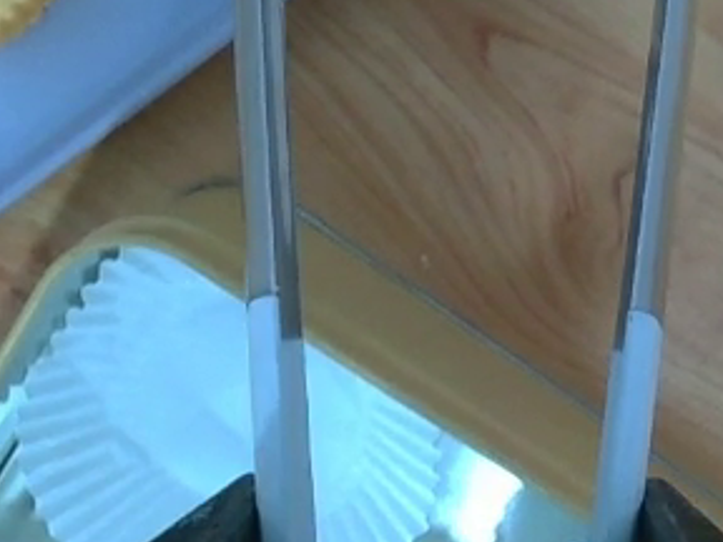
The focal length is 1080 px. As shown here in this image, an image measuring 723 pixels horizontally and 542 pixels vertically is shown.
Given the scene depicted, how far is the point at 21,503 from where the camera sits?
0.246 metres

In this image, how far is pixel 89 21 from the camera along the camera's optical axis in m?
0.234

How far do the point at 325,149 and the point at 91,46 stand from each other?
52 millimetres

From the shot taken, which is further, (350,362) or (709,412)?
(709,412)

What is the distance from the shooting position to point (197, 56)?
0.733ft

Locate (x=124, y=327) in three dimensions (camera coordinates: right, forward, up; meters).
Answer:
(-0.049, 0.235, -0.012)

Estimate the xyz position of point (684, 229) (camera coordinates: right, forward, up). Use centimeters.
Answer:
(6.9, 22.7, 0.9)

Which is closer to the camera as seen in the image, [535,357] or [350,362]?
[350,362]

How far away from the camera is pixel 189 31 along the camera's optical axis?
0.756ft

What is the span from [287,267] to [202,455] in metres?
0.111

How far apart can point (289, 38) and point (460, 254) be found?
57mm

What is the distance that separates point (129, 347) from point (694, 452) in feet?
0.416

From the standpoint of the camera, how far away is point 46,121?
241mm

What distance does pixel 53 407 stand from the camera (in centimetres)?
23.1

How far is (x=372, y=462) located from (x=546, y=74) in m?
0.089

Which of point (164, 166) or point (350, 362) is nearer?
point (350, 362)

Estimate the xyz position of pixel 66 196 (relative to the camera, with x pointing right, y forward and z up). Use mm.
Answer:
(-63, 248, 16)

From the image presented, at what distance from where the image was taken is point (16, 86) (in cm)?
24.0

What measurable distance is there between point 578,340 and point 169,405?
91mm

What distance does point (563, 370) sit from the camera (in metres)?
0.238

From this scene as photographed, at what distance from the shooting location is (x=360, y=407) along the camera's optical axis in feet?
0.733
